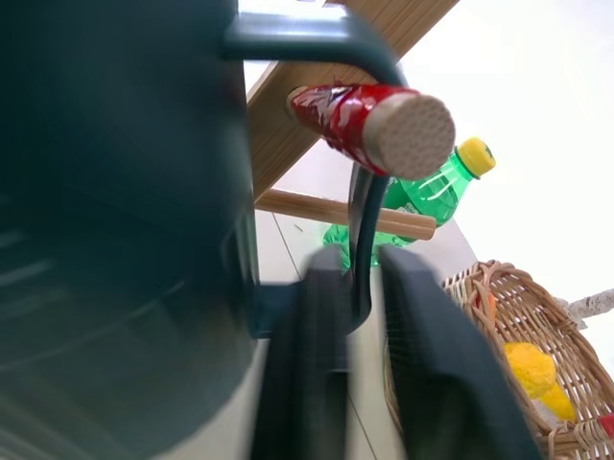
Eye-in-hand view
Input: Determine whether the red-tipped peg near (369, 115) is located at a distance greater than 12cm from the camera. Answer yes or no.
Output: No
Input: distance from the red-tipped peg near (369, 115) to pixel (59, 274), in cm? Digits only.
Output: 5.9
Input: Answer this for the image: pixel (41, 262) closer to the camera than pixel (276, 132)? Answer yes or no.
Output: Yes
Input: What is the distance between the camera and pixel (500, 372), in cm? Digits only.
Output: 6.1
Input: How far away from the viewer does pixel (420, 287) sit, in cm? Digits only.
Output: 7.4
